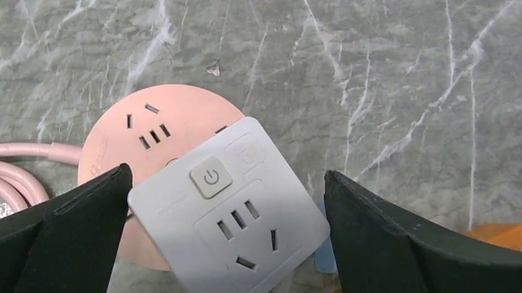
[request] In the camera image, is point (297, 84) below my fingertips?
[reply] no
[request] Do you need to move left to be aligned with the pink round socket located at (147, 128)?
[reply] yes
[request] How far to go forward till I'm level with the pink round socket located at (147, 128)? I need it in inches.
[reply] 1.6
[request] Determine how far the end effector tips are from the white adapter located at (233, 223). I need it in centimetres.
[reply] 2.5
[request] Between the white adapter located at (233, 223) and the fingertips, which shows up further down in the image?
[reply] the white adapter located at (233, 223)
